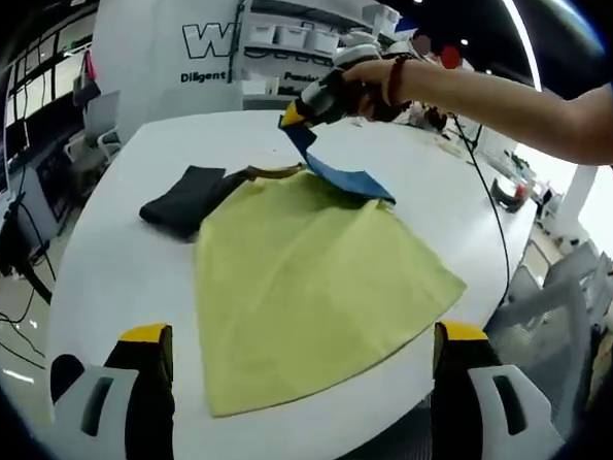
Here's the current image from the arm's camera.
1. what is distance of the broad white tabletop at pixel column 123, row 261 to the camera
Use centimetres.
22.0
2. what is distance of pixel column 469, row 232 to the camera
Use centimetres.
41.0
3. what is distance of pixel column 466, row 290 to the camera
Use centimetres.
27.5
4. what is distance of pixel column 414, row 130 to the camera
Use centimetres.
140.9
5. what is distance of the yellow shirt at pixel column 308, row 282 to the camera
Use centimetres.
25.3
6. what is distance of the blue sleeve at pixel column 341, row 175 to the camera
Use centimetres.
47.6
